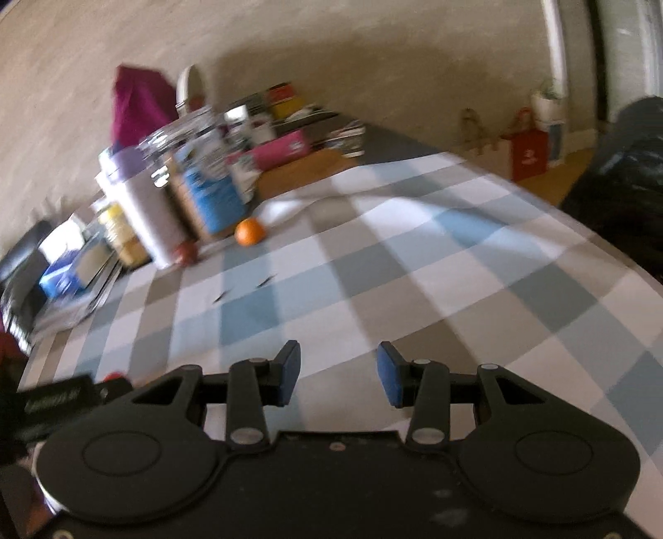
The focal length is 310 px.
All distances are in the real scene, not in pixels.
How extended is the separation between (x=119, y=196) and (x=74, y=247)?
223 mm

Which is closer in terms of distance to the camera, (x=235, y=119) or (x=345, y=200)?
(x=345, y=200)

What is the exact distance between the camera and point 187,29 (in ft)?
3.26

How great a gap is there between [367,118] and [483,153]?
761 millimetres

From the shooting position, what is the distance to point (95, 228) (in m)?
0.58

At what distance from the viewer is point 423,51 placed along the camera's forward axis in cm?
134.8

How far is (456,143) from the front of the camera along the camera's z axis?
170.4 cm

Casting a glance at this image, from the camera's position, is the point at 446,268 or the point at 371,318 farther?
the point at 446,268

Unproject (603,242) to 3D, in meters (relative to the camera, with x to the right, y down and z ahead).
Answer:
(0.284, -0.032, 0.241)

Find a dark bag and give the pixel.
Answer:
(622,178)

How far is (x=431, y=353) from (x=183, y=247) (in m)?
0.35

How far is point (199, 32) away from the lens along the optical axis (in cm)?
102.6

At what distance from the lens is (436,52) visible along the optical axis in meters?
1.36

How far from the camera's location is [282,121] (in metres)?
1.15

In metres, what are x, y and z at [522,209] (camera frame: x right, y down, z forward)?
(0.221, -0.076, 0.322)

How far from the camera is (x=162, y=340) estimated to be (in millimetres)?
303

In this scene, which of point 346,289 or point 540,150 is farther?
point 540,150

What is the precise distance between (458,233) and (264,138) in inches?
32.56
